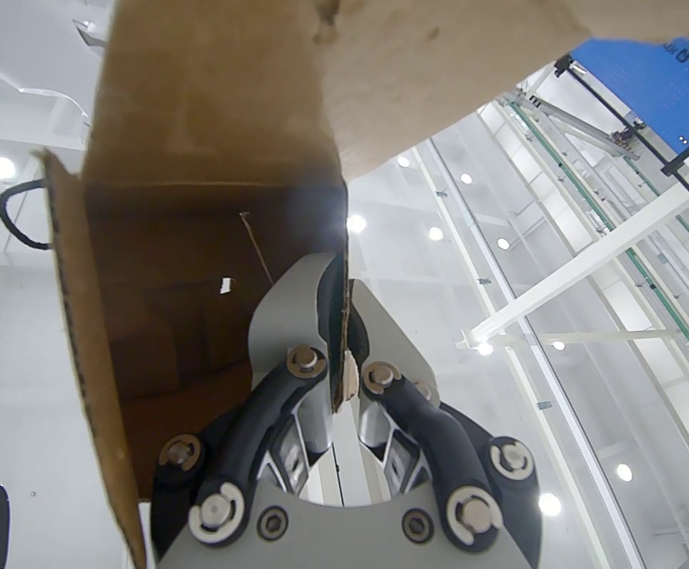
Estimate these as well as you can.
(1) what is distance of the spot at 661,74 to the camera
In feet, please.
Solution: 7.4
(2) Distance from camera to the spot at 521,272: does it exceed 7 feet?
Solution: yep
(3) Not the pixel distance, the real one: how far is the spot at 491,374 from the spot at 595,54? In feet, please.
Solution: 11.6
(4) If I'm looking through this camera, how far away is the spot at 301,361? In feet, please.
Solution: 0.3
